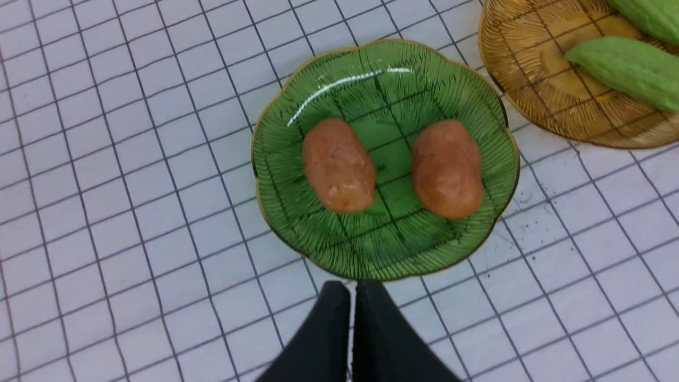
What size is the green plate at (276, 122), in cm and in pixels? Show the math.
Actual size ≈ 24.3 cm
Edges: (257, 190), (511, 133)
Size in the image = √((511 − 257)² + (190 − 133)²) = 260 px
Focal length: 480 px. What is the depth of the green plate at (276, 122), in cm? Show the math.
Depth = focal length × actual size ÷ size in the image = 480 × 24.3 ÷ 260 = 44.9 cm
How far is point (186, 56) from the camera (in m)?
0.53
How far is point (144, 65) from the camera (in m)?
0.53
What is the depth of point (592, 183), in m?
0.46
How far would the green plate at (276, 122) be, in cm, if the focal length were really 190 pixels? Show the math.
Depth = focal length × actual size ÷ size in the image = 190 × 24.3 ÷ 260 = 17.8 cm
